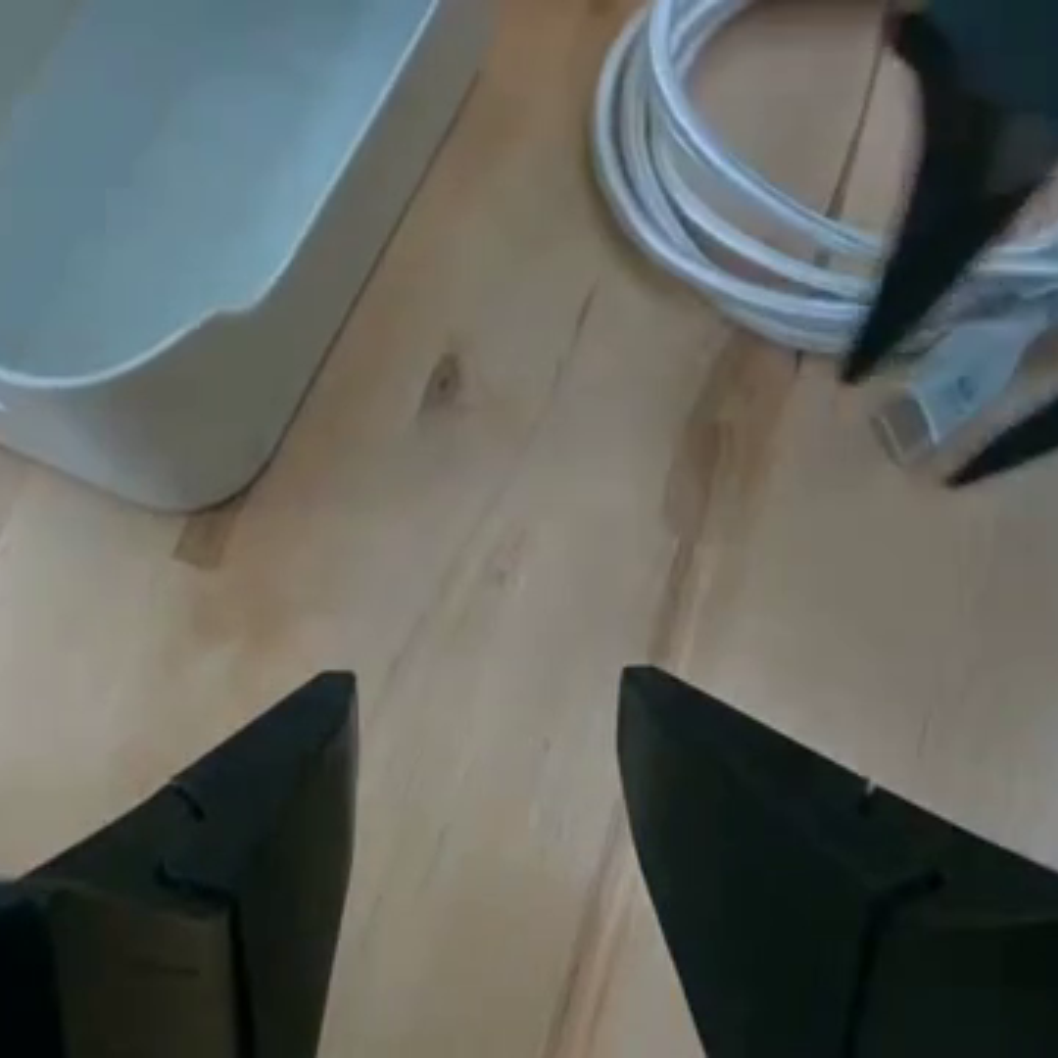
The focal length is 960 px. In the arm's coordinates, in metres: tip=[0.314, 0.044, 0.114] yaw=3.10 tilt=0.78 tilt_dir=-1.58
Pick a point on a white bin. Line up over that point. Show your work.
White bin: pixel (66, 192)
Going straight down, the gripper lands at: (464, 834)
Gap right in the picture ≈ -0.108 m
Gap up in the picture ≈ 0.178 m
Picture right, in the arm's axes = (cos(yaw), sin(yaw)) = (cos(3.10), sin(3.10)) = (-0.999, 0.042)
Picture up, in the arm's axes = (-sin(yaw), cos(yaw)) = (-0.042, -0.999)
Move = gap right · picture right + gap up · picture up = -0.108 · (-0.999, 0.042) + 0.178 · (-0.042, -0.999) = (0.100, -0.182) m
New position = tip + move = (0.314, 0.044) + (0.100, -0.182) = (0.414, -0.138) m
Distance to move = √(0.100² + (-0.182)²) = 0.208 m
Already lined up (within 0.02 m)? 0.208 ≥ 0.02, so no
